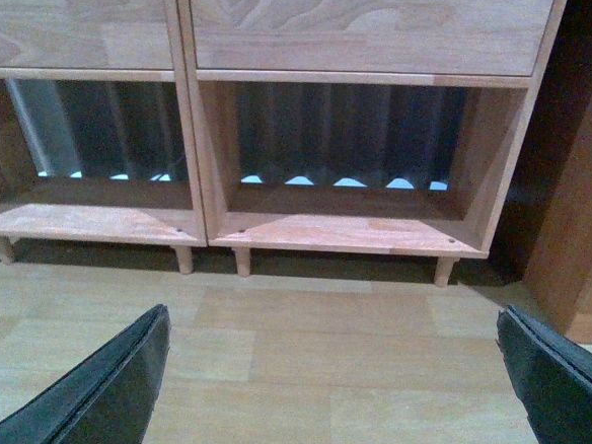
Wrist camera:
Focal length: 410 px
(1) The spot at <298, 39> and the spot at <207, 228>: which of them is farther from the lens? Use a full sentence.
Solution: Between the spot at <298, 39> and the spot at <207, 228>, the one lying at greater depth is the spot at <207, 228>.
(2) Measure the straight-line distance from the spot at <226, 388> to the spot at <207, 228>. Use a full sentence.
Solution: The straight-line distance between the spot at <226, 388> and the spot at <207, 228> is 35.3 centimetres.
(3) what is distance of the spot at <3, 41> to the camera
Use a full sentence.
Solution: The depth at the spot at <3, 41> is 69.3 centimetres.
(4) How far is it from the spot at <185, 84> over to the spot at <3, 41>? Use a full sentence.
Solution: Measured in 3D, the distance from the spot at <185, 84> to the spot at <3, 41> is 31.4 centimetres.
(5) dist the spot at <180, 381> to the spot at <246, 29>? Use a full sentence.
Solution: As the crow flies, the spot at <180, 381> to the spot at <246, 29> is 61.0 centimetres.
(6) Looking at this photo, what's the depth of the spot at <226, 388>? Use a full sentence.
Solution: The spot at <226, 388> has a depth from the camera of 70.3 centimetres.
